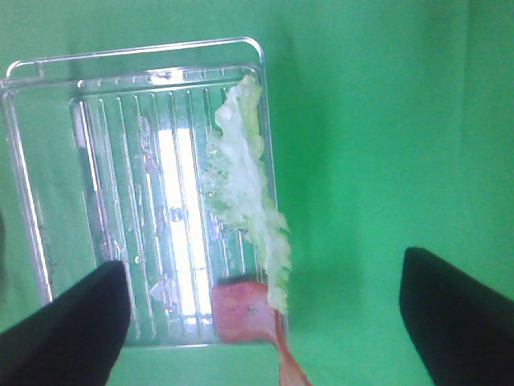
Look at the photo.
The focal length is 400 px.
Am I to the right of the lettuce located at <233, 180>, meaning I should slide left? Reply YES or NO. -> YES
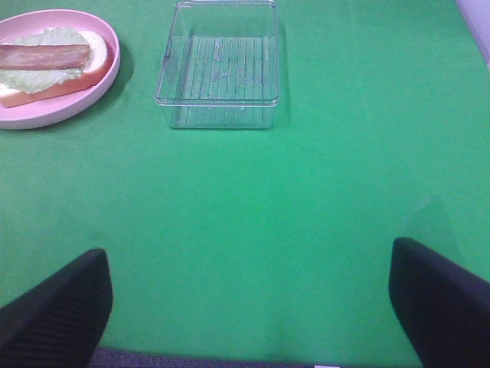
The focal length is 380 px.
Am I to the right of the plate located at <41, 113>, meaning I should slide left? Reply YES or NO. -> YES
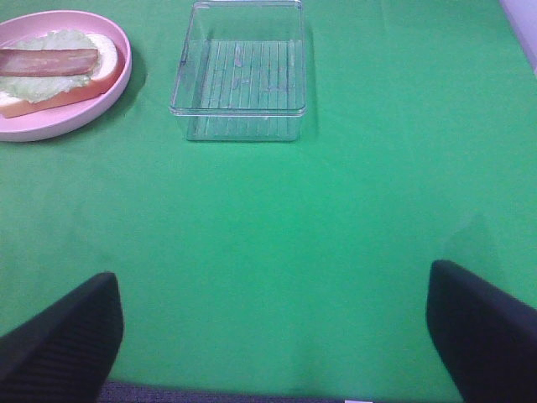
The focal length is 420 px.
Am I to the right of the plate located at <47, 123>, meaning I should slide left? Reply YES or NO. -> YES
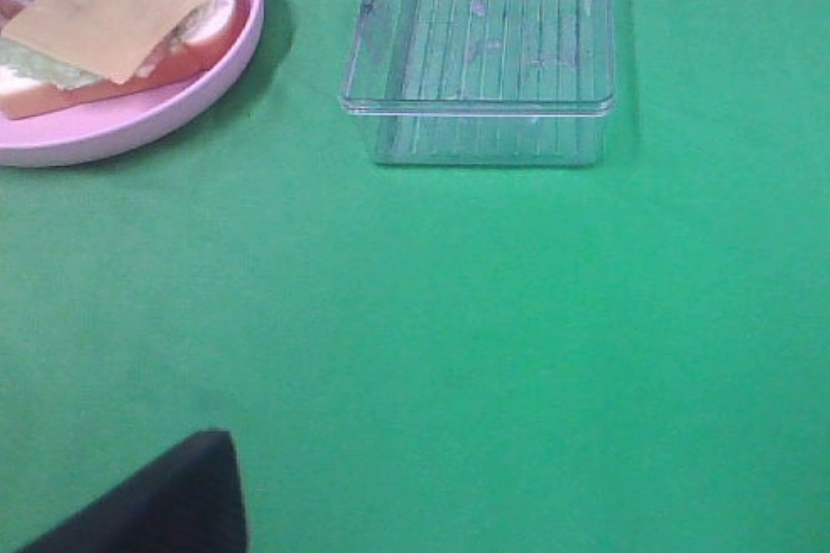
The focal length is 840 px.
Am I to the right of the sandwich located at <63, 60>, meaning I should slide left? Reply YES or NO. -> YES
